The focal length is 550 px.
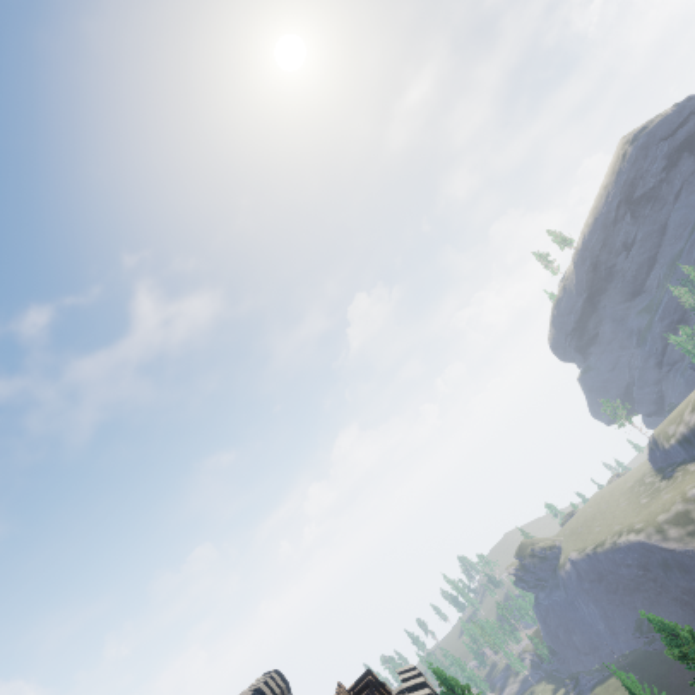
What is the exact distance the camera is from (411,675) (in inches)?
1302

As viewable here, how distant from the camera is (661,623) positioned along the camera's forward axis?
45599mm

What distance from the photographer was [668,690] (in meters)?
80.9

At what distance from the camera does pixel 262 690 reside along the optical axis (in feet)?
108
